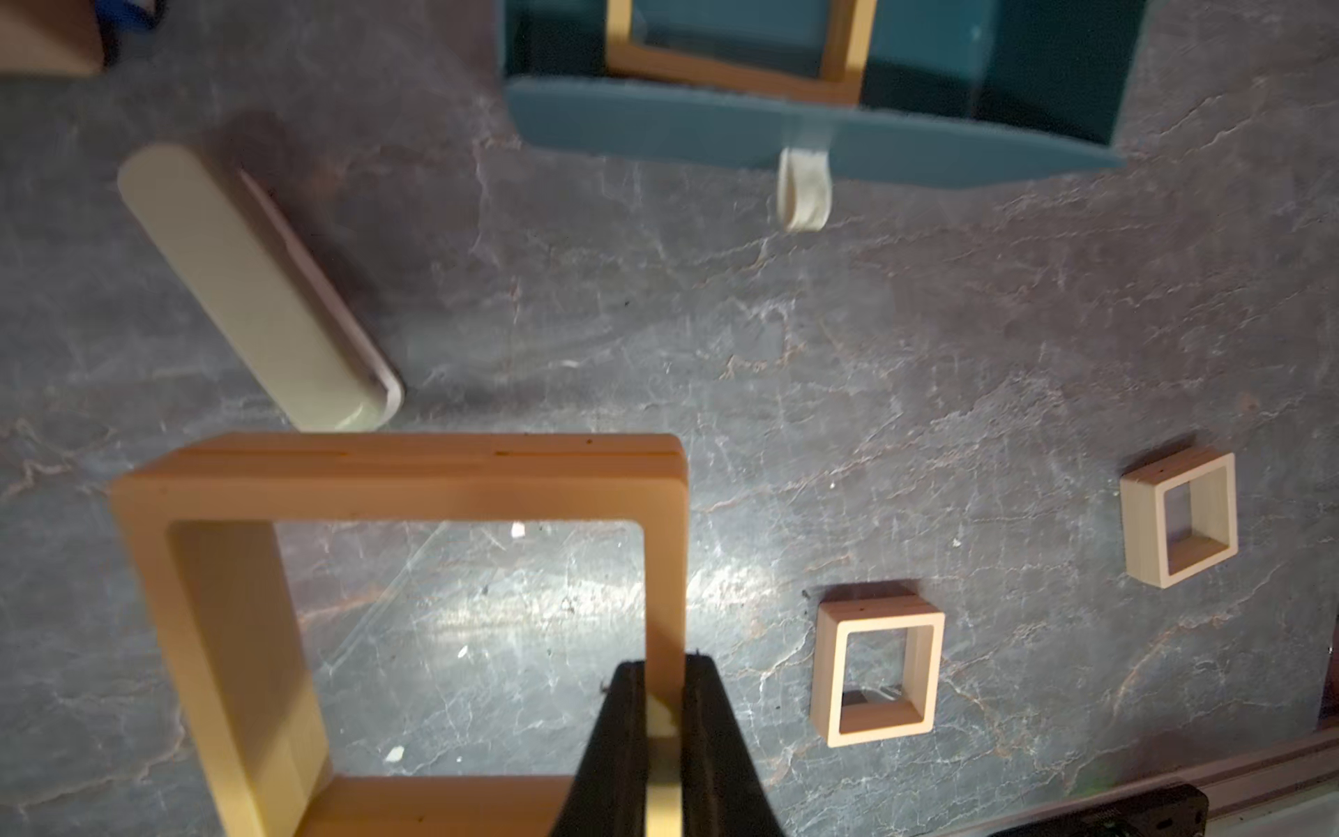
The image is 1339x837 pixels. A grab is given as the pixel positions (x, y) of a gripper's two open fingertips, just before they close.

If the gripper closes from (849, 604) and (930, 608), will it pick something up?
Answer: No

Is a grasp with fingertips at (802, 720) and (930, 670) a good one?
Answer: Yes

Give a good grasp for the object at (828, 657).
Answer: [[866, 651], [914, 561]]

